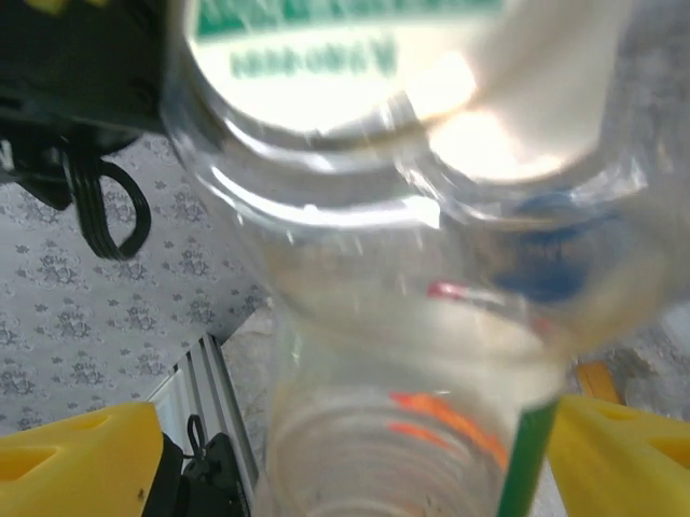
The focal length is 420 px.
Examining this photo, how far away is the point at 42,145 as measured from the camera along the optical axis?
0.385 ft

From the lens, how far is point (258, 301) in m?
0.702

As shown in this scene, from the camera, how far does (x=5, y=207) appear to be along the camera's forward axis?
0.495m

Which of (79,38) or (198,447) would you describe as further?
(198,447)

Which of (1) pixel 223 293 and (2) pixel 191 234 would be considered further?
(1) pixel 223 293

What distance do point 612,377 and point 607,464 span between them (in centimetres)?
26.5

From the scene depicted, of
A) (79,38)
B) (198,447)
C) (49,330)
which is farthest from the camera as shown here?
(49,330)

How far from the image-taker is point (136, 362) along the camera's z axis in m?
0.651

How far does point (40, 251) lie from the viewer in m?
0.529

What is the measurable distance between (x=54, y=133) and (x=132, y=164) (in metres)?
0.480

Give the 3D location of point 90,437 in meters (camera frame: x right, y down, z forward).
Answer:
(-0.045, 0.031, 0.073)

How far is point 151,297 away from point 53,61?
0.614 meters

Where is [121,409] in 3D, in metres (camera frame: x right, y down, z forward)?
(-0.045, 0.030, 0.084)

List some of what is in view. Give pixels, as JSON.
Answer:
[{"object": "glossy bottle", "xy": [409, 322]}]

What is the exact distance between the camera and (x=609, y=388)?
267mm

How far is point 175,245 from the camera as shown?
605 millimetres

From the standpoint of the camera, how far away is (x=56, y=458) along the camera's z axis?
66 mm

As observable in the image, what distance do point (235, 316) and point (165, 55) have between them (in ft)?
2.103
